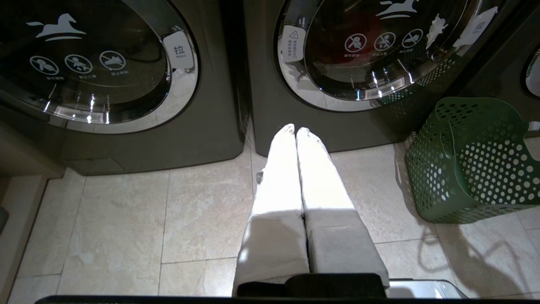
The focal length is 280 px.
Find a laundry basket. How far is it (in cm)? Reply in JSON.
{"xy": [473, 168], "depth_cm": 103.0}
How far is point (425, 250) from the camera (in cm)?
96.0
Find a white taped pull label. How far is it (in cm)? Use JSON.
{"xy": [293, 36], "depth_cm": 64.1}
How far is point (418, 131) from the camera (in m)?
1.115
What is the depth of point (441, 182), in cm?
84.6
